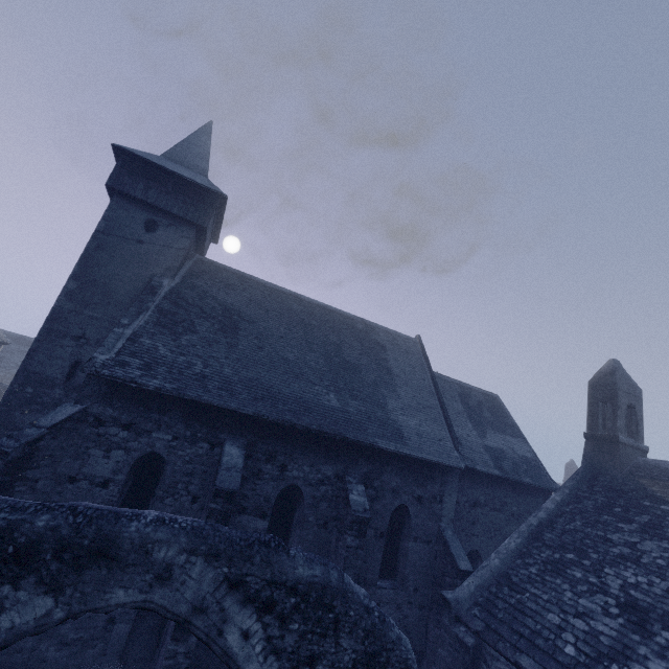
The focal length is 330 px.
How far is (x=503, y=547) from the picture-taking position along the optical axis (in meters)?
11.7

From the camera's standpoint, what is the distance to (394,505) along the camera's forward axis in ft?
40.0

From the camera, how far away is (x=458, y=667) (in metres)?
9.61

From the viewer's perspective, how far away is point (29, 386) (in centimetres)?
1070

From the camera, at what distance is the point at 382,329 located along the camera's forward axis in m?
18.1

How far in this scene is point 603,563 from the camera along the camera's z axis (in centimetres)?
979

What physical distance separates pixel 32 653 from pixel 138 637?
7.23 feet

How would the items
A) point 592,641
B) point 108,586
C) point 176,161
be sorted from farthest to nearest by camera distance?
point 176,161 → point 592,641 → point 108,586

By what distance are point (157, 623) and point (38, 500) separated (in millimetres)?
4490

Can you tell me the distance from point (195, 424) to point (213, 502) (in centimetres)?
235

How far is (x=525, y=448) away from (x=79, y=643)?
1835 centimetres

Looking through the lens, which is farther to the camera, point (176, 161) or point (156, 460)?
point (176, 161)

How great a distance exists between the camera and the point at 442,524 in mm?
12797

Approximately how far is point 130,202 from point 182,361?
711cm

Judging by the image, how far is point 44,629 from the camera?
512 cm

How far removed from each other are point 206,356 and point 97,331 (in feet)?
13.3

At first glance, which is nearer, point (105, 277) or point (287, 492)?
point (287, 492)

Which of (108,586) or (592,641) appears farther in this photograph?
(592,641)

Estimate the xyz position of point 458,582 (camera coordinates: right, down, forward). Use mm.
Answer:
(4178, 8373, 11281)

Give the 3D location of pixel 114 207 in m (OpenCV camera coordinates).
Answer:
(-8.40, -4.85, 12.77)

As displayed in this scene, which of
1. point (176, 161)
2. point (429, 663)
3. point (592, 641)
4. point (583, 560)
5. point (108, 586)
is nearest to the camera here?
point (108, 586)

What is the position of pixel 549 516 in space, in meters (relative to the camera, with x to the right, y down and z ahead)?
(7.81, 6.63, 12.16)

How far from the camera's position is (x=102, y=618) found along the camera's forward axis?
8.51m
